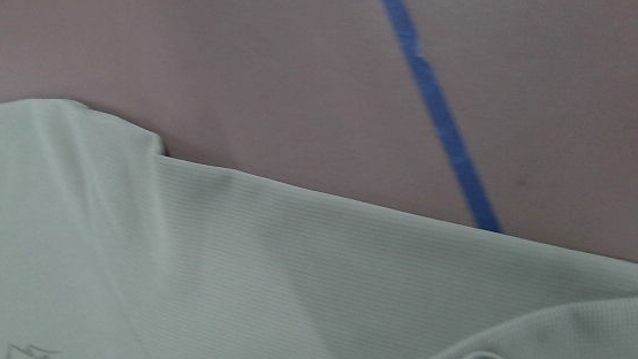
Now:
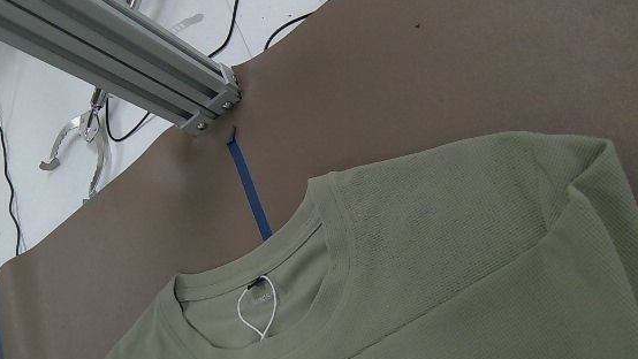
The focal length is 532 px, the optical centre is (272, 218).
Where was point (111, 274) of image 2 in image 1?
out of view
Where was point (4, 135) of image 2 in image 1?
out of view
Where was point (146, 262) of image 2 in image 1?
out of view
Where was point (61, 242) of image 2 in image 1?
out of view
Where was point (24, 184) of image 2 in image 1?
out of view
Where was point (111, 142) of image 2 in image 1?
out of view
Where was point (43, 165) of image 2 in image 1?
out of view
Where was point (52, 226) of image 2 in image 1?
out of view
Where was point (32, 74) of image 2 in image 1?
out of view
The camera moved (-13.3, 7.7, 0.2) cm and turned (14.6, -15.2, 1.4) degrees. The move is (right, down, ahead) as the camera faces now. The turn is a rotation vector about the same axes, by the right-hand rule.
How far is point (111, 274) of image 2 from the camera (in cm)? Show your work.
In image 1: out of view, so can't triangulate
Estimated depth ≈ 55.1 cm
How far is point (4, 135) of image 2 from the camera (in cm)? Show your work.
In image 1: out of view, so can't triangulate
Estimated depth ≈ 94.4 cm
